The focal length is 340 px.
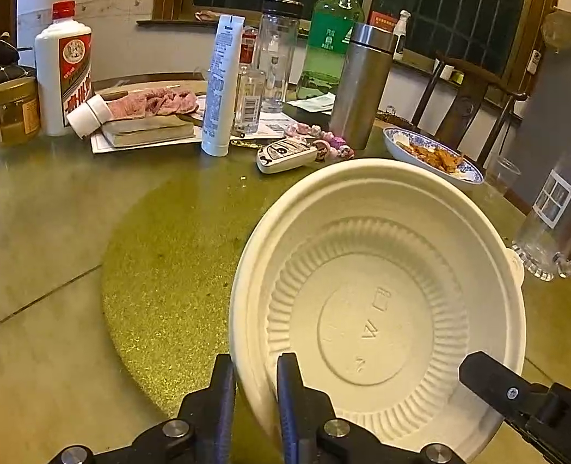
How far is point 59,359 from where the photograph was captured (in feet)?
0.56

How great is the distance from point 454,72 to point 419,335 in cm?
163.0

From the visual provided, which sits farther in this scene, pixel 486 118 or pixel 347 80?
pixel 486 118

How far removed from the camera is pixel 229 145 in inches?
15.93

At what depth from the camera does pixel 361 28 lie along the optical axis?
1.310 ft

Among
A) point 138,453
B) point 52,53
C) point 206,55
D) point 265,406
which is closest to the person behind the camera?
point 138,453

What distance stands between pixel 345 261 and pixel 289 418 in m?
0.10

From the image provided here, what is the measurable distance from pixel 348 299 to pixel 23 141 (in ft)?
1.42

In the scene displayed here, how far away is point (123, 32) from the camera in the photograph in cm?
128.0

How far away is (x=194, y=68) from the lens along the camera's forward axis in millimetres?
1436

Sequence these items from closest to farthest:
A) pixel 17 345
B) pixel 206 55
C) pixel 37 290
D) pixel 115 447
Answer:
pixel 115 447, pixel 17 345, pixel 37 290, pixel 206 55

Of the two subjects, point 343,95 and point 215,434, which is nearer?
point 215,434

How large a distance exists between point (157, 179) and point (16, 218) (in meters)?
0.16

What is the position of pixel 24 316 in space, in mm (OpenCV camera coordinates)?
(-188, 55, 183)

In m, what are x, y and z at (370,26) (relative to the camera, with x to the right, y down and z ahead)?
(0.122, -0.286, 0.392)

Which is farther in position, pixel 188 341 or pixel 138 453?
pixel 188 341

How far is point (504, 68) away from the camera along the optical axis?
142.4cm

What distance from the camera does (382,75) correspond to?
0.43 m

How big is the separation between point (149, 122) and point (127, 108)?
0.176 ft

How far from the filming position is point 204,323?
0.20 m

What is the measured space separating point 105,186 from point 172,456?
0.32 metres

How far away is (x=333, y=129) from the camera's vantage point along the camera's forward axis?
0.49 meters

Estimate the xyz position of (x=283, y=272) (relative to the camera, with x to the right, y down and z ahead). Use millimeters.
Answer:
(-1, 18, 153)
